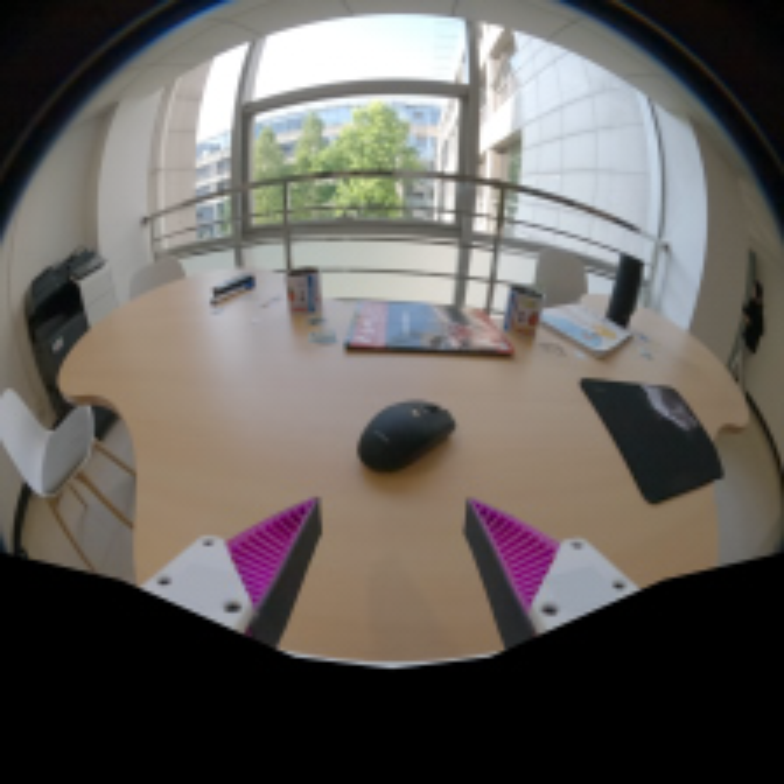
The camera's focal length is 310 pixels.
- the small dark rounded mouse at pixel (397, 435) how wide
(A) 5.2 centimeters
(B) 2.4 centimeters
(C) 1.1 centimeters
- A
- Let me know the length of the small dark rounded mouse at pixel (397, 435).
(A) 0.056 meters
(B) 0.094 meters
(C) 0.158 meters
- B
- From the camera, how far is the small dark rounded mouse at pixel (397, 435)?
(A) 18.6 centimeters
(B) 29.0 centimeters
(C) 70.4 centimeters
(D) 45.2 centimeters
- B
